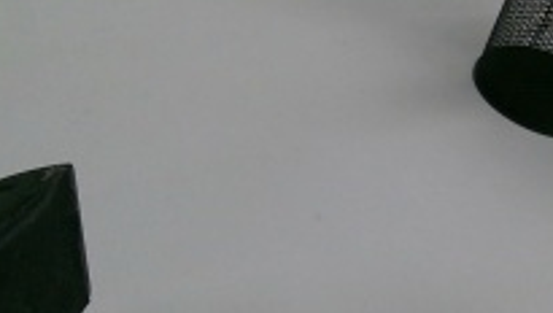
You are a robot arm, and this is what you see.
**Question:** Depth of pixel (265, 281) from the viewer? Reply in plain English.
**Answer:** From the lens, pixel (265, 281) is about 217 millimeters away.

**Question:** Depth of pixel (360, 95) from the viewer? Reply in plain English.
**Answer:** From the lens, pixel (360, 95) is about 311 millimeters away.

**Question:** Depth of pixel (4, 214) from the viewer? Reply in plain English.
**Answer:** From the lens, pixel (4, 214) is about 78 millimeters away.

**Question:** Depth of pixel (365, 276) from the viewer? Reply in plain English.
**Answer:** From the lens, pixel (365, 276) is about 225 millimeters away.

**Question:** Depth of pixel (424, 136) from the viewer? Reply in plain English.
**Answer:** From the lens, pixel (424, 136) is about 294 millimeters away.

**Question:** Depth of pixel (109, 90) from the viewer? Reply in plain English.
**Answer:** From the lens, pixel (109, 90) is about 287 millimeters away.

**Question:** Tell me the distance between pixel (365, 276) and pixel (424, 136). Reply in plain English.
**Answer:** Measured in 3D, the distance from pixel (365, 276) to pixel (424, 136) is 98 millimeters.

